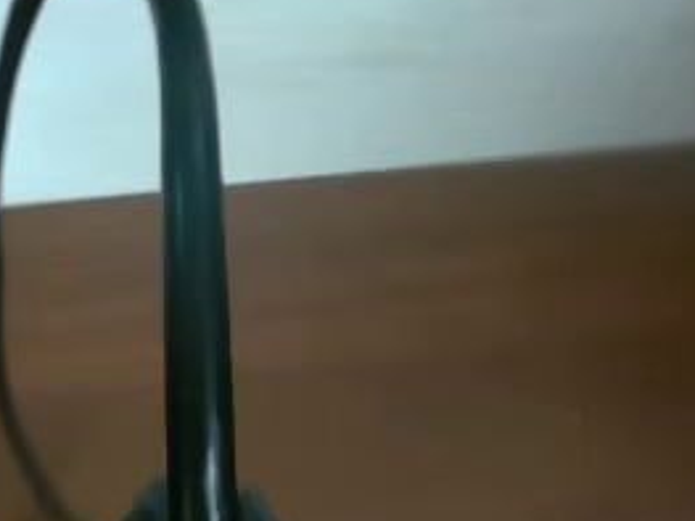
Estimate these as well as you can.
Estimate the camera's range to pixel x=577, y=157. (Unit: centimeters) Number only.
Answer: 72.1
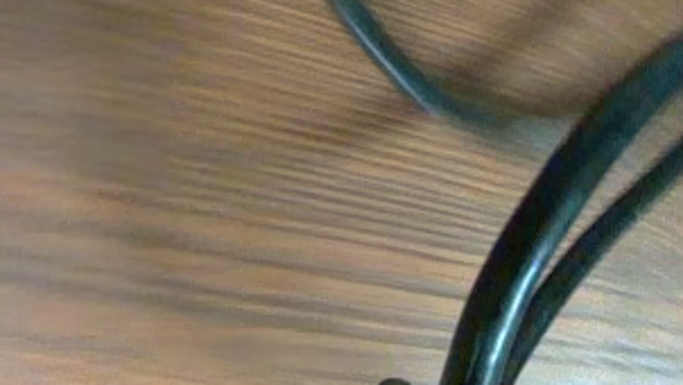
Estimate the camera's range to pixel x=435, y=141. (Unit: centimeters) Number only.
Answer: 15.3
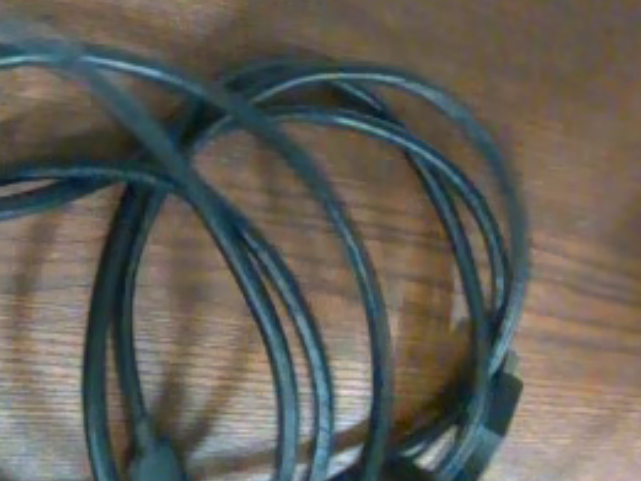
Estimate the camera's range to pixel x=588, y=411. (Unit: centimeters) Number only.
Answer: 33.0
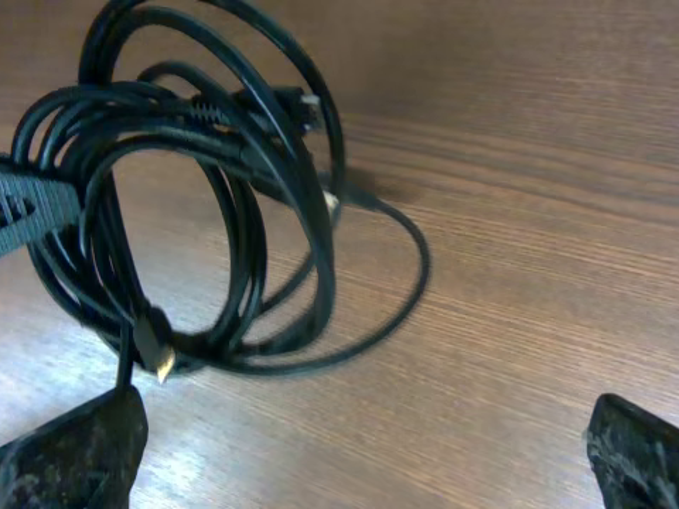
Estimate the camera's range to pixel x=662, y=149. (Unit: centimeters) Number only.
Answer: 22.5
